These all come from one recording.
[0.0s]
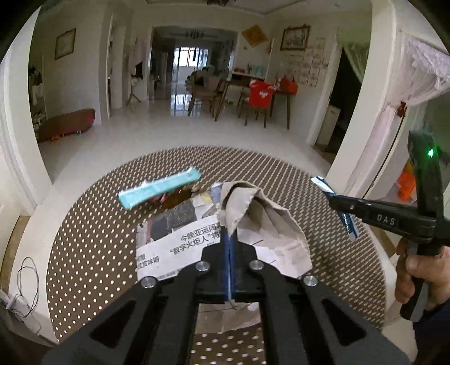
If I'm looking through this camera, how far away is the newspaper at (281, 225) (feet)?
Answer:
0.4ft
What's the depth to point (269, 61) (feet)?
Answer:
11.5ft
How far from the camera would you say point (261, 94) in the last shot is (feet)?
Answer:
8.2ft
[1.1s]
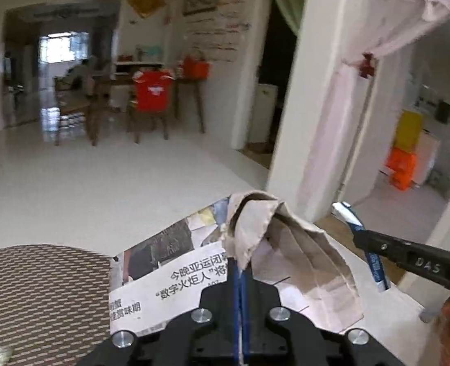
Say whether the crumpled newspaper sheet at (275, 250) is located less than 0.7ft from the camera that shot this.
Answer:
yes
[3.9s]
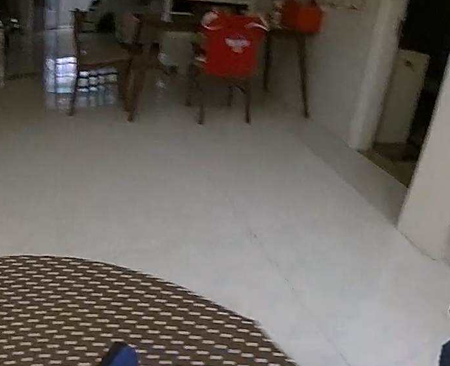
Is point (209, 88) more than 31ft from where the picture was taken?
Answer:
no
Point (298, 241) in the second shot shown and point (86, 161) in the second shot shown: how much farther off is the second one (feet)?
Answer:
6.9ft
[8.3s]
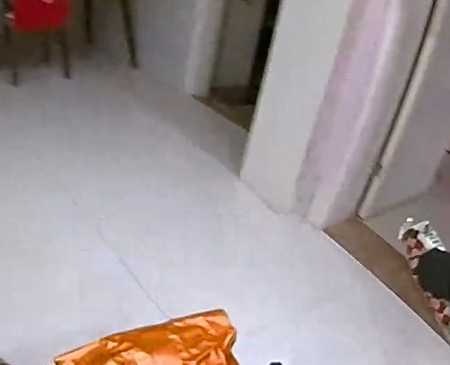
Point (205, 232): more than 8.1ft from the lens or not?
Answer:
no
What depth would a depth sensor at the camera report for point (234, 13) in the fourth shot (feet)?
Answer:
9.3ft
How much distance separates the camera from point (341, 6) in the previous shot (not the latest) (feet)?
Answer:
9.2ft
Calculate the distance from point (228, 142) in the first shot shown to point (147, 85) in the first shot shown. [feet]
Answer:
10.1ft
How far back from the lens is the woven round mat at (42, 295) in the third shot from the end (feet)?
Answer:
0.8ft
